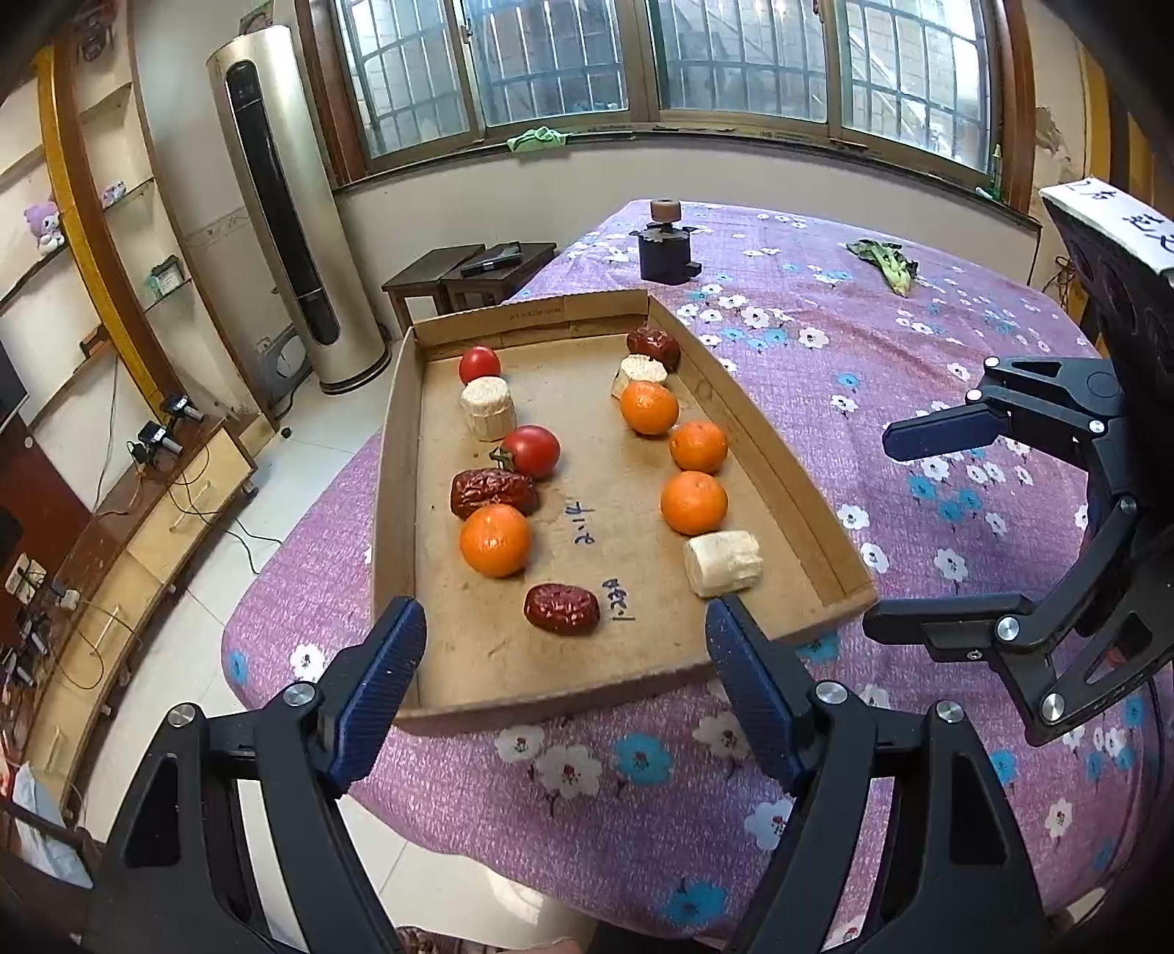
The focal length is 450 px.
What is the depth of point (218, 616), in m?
1.100
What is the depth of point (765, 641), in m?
0.088
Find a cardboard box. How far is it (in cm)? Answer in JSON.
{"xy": [491, 671], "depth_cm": 18.1}
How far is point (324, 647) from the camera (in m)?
0.199
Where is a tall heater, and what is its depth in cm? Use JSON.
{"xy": [336, 339], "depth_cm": 170.7}
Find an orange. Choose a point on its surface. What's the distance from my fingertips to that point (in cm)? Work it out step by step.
Where the fingertips would meet: pixel (564, 600), depth ≈ 13.1 cm
Orange: pixel (495, 538), depth ≈ 19.8 cm
Ahead = object depth - fingertip depth = 19.8 - 13.1 = 6.7 cm
Right of the fingertips ≈ -3.0 cm
Down from the fingertips ≈ -1.0 cm
Straight-line distance = √(ahead² + right² + down²) = √(6.7² + (-3.0)² + (-1.0)²) = 7.4 cm
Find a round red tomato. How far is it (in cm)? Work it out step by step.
Pixel: (532, 452)
Edge pixels: (504, 439), (557, 461)
Apparent size = √((557 - 504)² + (461 - 439)²) = 57 px
Actual size ≈ 3.1 cm
Depth = focal length · actual size / apparent size = 450 · 3.1 / 57 = 24.5 cm
